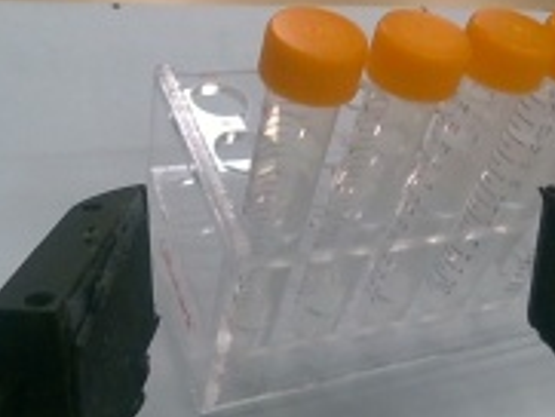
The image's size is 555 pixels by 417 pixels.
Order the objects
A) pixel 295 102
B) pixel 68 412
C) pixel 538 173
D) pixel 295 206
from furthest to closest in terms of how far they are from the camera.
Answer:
pixel 538 173 > pixel 295 206 > pixel 295 102 > pixel 68 412

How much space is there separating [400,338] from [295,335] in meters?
0.057

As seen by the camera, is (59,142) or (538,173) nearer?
(538,173)

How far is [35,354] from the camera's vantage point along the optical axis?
70 millimetres

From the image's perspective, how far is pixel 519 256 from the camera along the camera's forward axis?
211mm

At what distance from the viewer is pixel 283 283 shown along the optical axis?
7.12 inches

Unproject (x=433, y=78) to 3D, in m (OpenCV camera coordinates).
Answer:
(0.032, -0.027, 0.137)

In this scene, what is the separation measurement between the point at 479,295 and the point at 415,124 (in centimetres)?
9.4

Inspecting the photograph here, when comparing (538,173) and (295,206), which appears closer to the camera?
(295,206)

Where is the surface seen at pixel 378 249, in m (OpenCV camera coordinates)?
(0.026, 0.011, 0.171)

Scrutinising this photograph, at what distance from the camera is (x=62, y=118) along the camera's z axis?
28.9cm

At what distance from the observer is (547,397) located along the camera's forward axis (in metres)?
0.228

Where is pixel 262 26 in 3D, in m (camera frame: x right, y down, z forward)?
(-0.009, -0.105, 0.383)

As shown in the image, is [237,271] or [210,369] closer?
[237,271]

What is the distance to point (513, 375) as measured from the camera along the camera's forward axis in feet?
0.764

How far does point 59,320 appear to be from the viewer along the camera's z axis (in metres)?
0.069

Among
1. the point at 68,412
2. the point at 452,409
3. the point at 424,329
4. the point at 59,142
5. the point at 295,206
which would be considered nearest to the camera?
the point at 68,412

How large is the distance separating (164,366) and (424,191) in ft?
0.318

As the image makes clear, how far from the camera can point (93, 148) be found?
279 mm

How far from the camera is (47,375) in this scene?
7.0cm

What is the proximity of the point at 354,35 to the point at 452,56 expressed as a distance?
21mm
